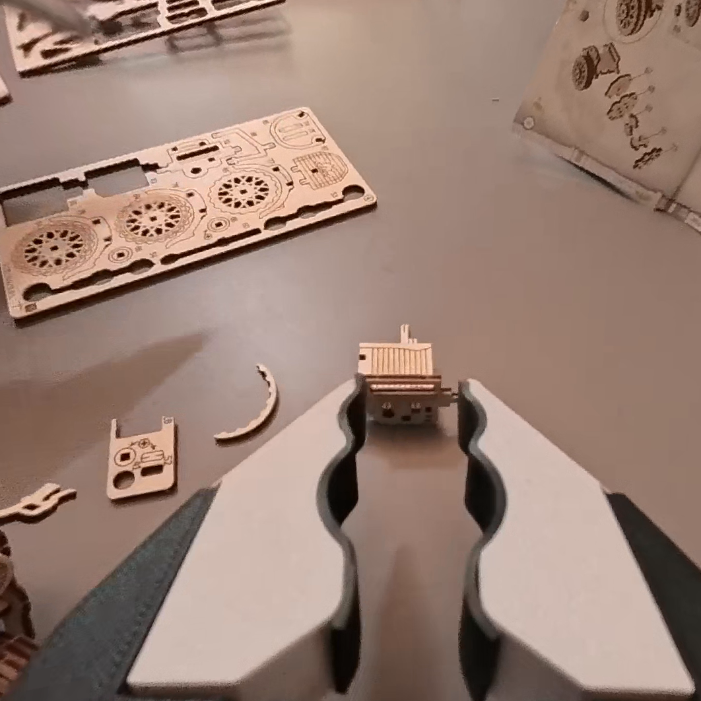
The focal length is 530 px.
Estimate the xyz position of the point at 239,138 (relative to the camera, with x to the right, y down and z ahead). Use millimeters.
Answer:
(-54, -107, 310)

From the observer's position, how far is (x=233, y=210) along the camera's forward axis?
0.897ft

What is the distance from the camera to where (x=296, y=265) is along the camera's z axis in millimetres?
251

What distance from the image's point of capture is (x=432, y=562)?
160 millimetres

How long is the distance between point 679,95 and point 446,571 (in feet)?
0.76

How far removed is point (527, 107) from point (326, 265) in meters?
0.13

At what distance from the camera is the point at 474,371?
0.21m

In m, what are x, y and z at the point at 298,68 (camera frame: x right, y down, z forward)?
(-0.026, -0.164, 0.356)

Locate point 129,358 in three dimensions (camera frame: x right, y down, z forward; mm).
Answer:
(-84, 6, 224)

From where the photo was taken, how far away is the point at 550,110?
270 mm

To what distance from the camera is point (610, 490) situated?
16.9cm

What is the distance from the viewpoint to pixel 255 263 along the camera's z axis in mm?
254

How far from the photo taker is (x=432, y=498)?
6.86 inches

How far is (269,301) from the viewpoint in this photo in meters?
0.24
